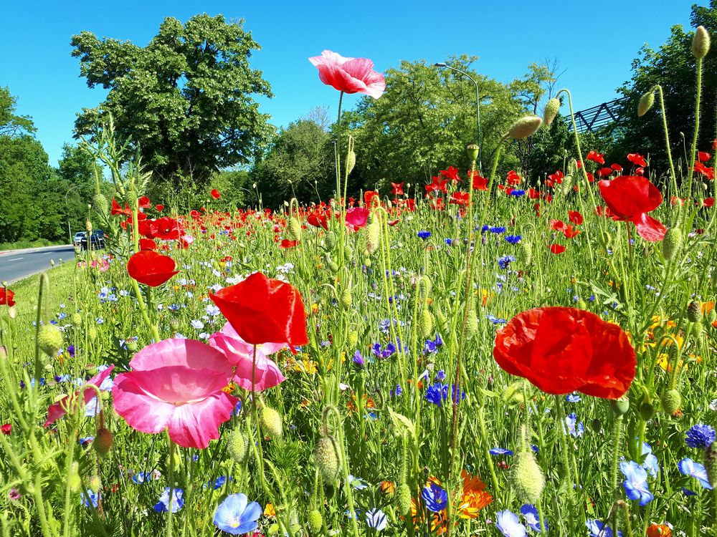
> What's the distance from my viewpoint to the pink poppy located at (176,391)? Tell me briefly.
Approximately 11.0 in.
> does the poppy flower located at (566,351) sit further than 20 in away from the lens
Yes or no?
No.
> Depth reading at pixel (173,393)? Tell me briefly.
Around 11.0 in.
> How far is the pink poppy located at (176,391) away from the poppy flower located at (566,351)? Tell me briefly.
About 7.9 in.
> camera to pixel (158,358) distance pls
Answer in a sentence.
I'd estimate 10.9 in.
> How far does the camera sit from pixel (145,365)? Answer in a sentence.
It's 10.8 in away.
